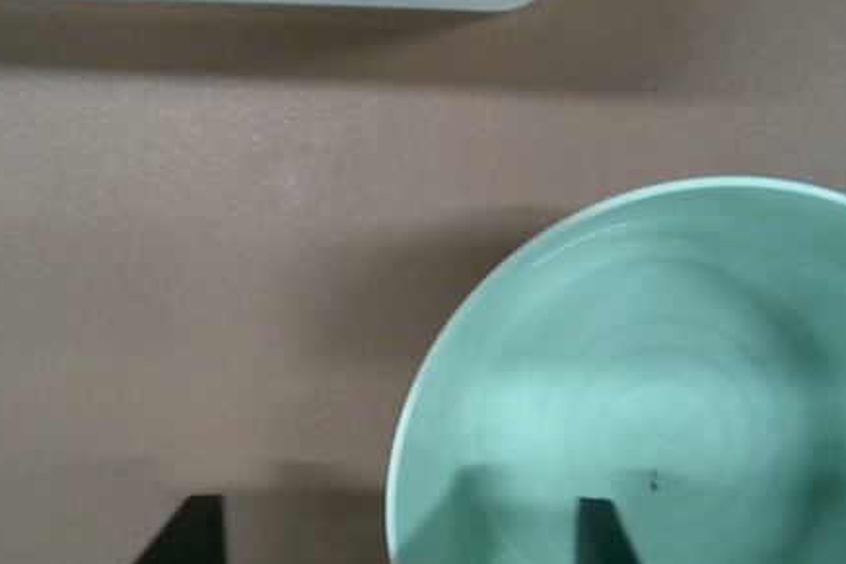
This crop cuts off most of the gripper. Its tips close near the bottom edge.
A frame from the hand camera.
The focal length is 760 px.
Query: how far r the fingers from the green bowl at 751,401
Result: 89 millimetres
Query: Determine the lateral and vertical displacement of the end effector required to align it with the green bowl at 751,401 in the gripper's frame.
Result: 82 millimetres to the right, 30 millimetres up
